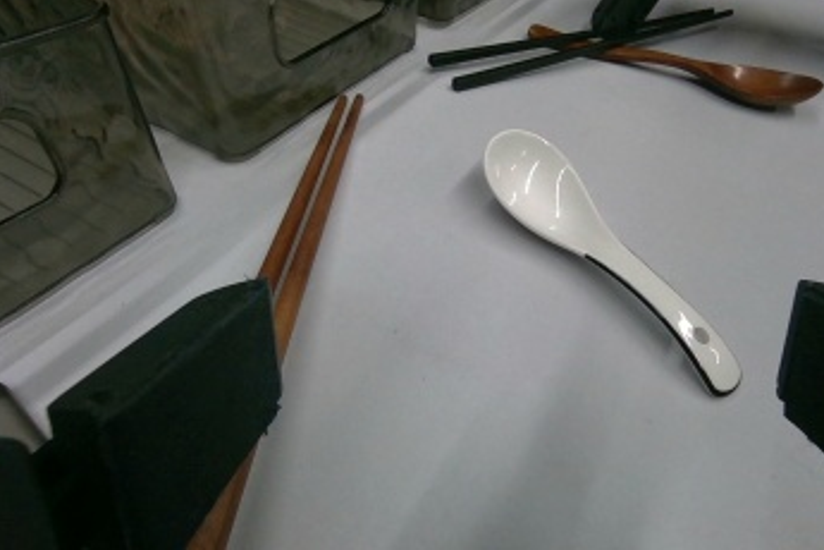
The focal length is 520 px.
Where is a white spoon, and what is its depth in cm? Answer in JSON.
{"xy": [536, 185], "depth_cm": 21.9}
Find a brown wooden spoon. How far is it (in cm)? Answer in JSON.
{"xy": [758, 87], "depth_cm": 31.1}
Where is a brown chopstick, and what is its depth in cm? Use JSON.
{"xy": [287, 300], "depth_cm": 17.1}
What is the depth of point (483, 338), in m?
0.18
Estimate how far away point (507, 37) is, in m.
0.34
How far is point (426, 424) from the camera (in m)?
0.16
